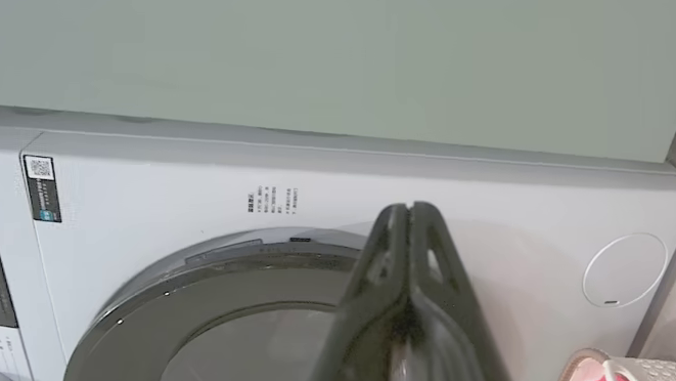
At what distance from the camera does the spot at (77, 78) appear, in cm? Roughly is fine. -> 47 centimeters
How far is the spot at (439, 27) to the spot at (589, 166), in cm? Roughly is fine. -> 24 centimeters
Range to the spot at (38, 220), in cm? Roughly is fine. -> 52 centimeters
What's the distance to the spot at (478, 87) from the camera position, in cm? Roughly is fine. -> 48 centimeters
For my depth test, please say which of the spot at (266, 343) and the spot at (439, 27) is the farther object. -> The spot at (266, 343)
